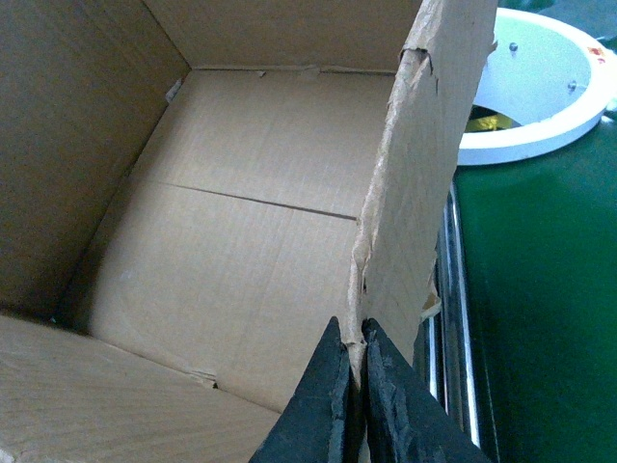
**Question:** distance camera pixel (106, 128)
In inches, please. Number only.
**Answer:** 13.6

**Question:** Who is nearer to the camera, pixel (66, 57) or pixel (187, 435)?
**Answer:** pixel (187, 435)

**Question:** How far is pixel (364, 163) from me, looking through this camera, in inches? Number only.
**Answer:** 12.0

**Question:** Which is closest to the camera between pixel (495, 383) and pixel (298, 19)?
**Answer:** pixel (298, 19)

